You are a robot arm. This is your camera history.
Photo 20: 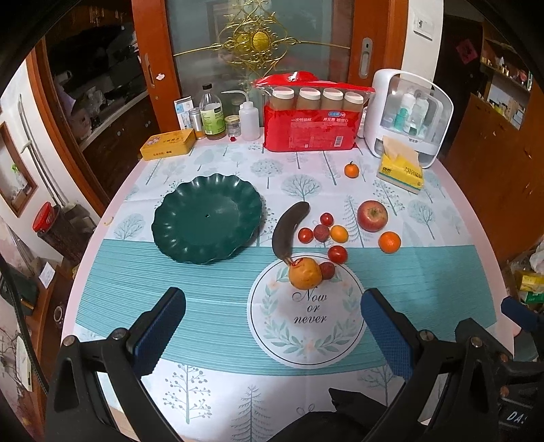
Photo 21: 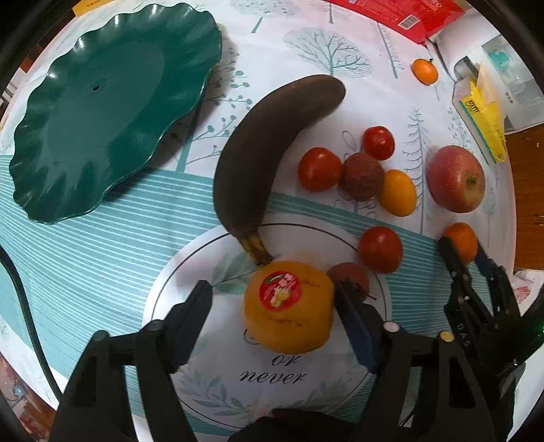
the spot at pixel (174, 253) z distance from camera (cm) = 13
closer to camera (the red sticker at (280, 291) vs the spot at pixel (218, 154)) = red sticker at (280, 291)
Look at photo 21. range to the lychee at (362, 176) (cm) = 12
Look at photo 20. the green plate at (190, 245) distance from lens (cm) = 39
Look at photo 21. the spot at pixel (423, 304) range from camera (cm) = 16
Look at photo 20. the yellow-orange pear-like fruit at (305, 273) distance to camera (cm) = 31
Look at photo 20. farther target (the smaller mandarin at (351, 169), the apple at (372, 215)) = smaller mandarin
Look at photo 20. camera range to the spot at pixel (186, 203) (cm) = 46
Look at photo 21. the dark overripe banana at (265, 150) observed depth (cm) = 11
